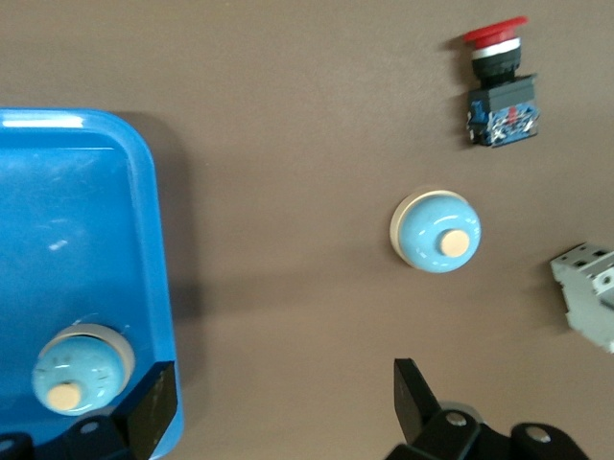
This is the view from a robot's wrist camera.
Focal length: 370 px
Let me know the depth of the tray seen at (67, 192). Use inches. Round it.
10
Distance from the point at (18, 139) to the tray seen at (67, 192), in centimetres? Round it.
4
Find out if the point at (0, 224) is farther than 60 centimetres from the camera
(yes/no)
No.
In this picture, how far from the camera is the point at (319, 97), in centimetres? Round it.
26
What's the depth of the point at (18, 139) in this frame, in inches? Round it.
9
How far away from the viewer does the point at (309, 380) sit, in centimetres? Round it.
32
